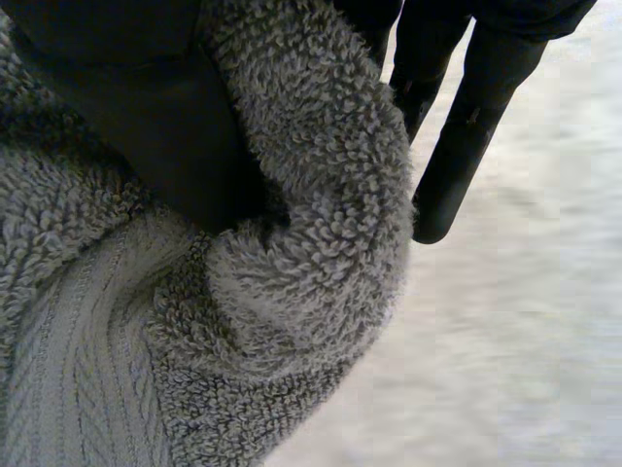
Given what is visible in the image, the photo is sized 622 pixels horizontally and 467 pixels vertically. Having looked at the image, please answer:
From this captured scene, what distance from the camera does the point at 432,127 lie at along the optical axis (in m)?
0.542

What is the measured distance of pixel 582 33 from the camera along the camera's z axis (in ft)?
1.860

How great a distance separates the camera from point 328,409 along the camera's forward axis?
458 millimetres

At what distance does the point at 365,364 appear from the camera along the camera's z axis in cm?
46.8

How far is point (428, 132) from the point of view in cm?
54.1

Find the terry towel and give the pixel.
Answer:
(293, 273)
